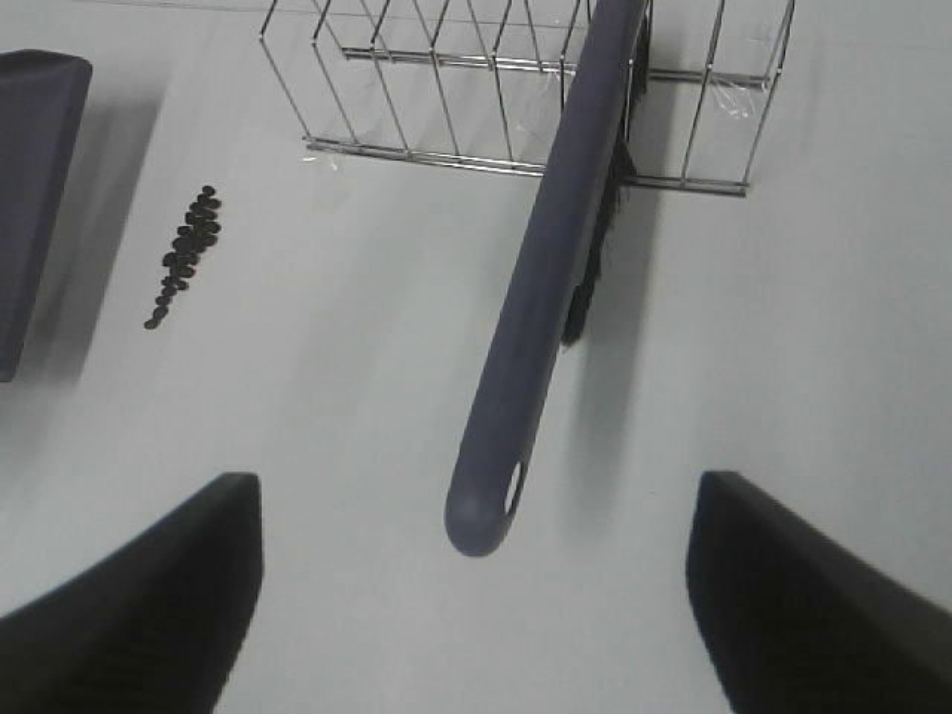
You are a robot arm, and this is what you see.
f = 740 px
depth from camera for the brush handle at pixel 536,313 -> It's roughly 327 mm from the lens.
Relative to my gripper, is the brush handle at pixel 536,313 on the left or the right? -> The brush handle at pixel 536,313? right.
